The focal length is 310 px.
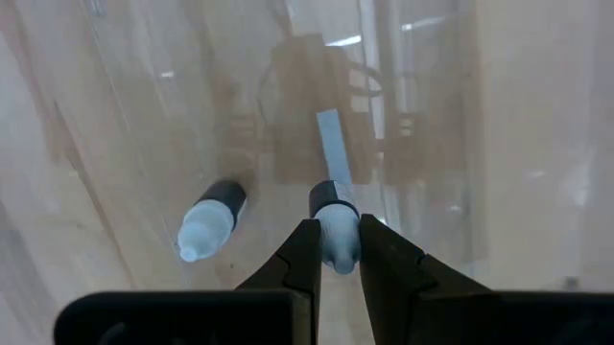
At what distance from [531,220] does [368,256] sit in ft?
0.405

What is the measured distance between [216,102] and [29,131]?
9.0 centimetres

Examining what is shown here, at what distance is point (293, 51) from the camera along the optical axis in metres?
0.133

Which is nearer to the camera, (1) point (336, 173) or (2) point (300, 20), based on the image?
(2) point (300, 20)

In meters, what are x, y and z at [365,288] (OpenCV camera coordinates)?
(0.016, 0.033, 0.088)

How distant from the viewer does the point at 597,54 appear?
0.441 feet

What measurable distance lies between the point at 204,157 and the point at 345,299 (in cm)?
10.7

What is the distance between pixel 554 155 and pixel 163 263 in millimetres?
206

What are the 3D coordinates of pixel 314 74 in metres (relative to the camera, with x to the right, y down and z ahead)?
(0.002, -0.044, 0.136)

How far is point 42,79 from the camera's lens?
136 millimetres

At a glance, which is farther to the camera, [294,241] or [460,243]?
[460,243]

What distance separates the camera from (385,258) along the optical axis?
73mm

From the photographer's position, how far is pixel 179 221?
15.7 cm

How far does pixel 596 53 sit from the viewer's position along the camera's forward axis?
0.134 meters

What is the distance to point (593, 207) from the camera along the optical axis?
0.512 feet

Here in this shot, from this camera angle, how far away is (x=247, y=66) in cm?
13.5

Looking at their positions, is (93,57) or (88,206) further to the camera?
(88,206)

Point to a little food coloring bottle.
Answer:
(335,230)
